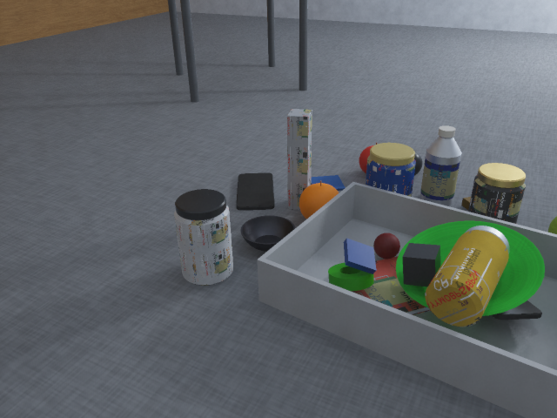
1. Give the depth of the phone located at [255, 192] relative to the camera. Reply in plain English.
In camera coordinates, the phone located at [255, 192] has a depth of 1041 millimetres.
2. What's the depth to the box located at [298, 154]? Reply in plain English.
From the viewpoint of this photo, the box located at [298, 154] is 929 millimetres away.
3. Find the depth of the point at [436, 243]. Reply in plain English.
The point at [436, 243] is at a depth of 776 millimetres.
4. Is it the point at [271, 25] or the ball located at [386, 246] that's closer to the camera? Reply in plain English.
Measured from the camera, the closer of the point at [271, 25] and the ball located at [386, 246] is the ball located at [386, 246].
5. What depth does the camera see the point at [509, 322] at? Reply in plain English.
In camera coordinates, the point at [509, 322] has a depth of 689 millimetres.
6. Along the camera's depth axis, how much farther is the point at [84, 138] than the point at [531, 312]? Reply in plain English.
Relative to the point at [531, 312], the point at [84, 138] is further back by 703 millimetres.
